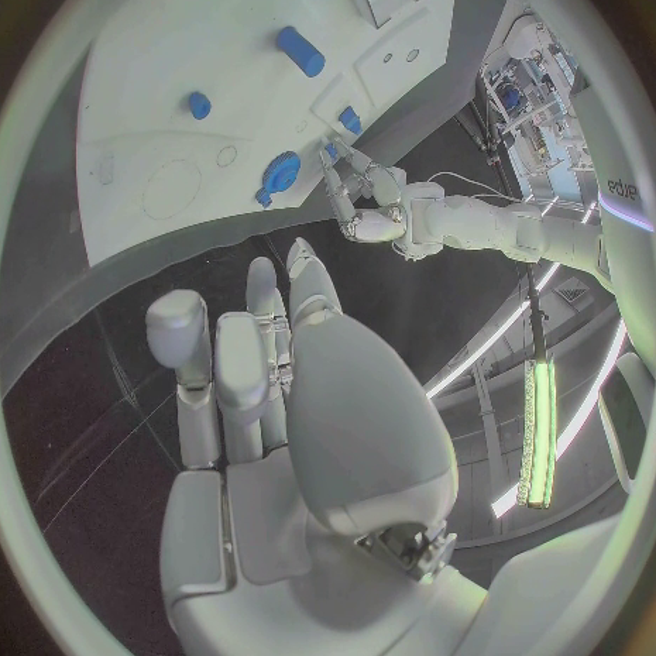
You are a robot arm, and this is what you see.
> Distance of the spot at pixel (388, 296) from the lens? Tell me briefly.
About 114.1 cm from the camera.
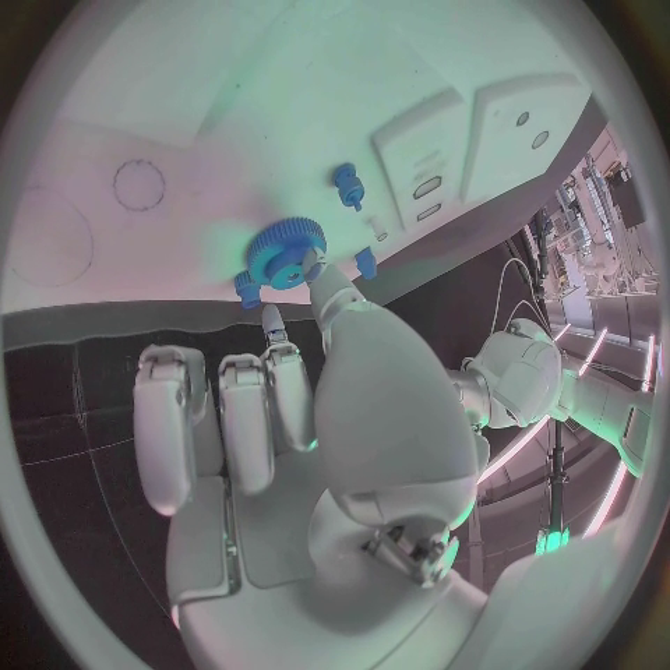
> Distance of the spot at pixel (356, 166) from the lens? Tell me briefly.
About 9.0 cm from the camera.
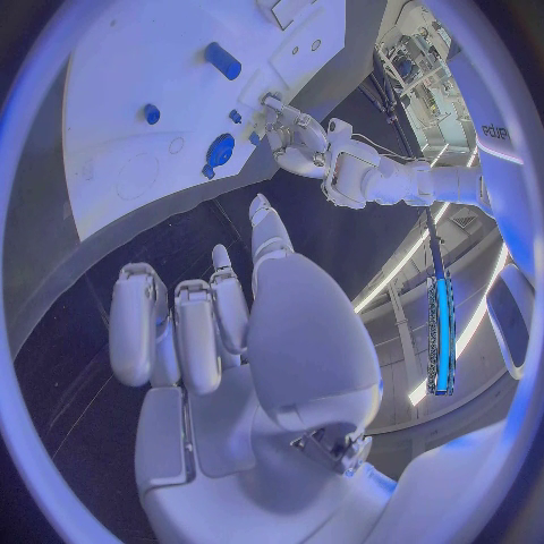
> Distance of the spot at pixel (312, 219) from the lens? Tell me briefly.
About 108.9 cm from the camera.
